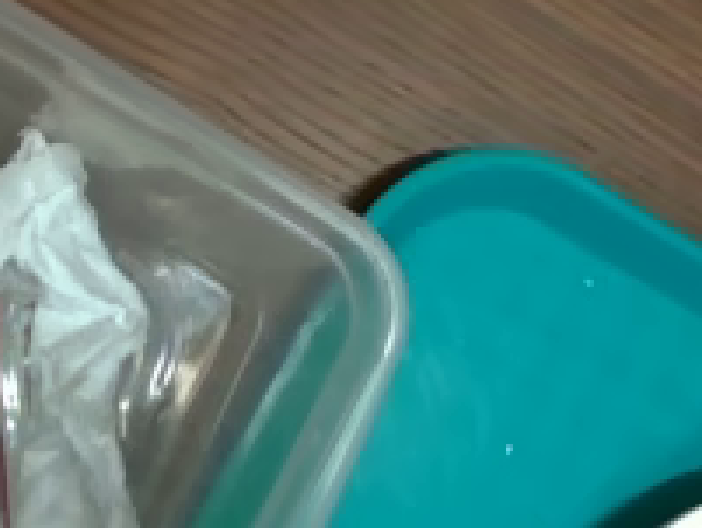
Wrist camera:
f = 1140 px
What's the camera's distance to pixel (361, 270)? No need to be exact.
0.21 m
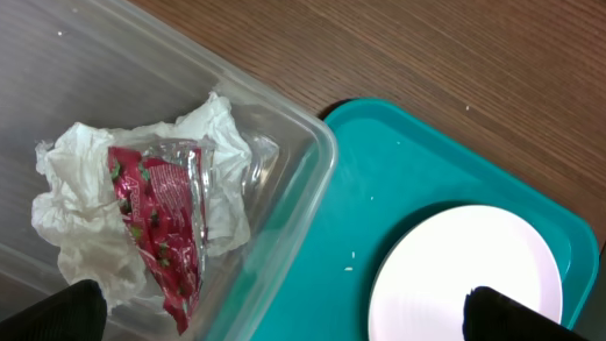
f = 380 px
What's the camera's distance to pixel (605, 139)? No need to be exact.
0.38 m
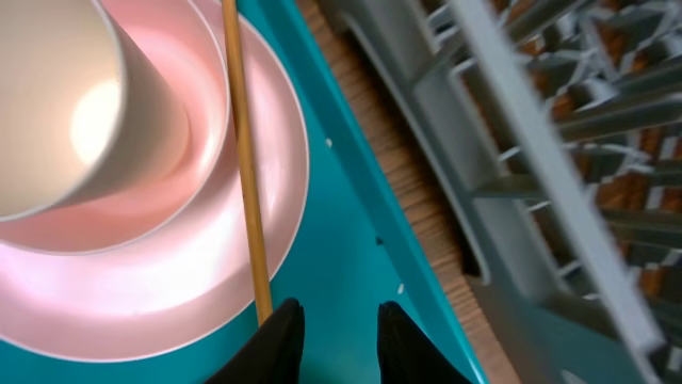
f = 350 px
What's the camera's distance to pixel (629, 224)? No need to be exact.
0.17 m
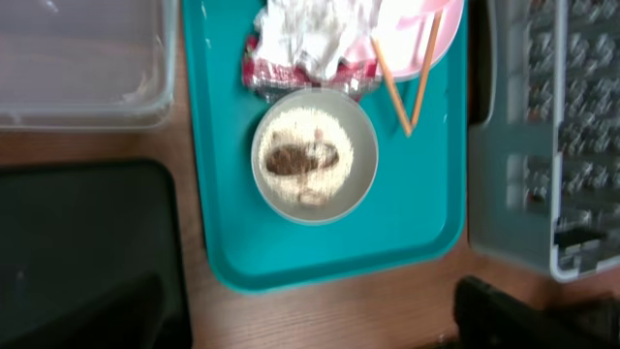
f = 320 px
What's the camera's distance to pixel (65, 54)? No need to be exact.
0.26 m
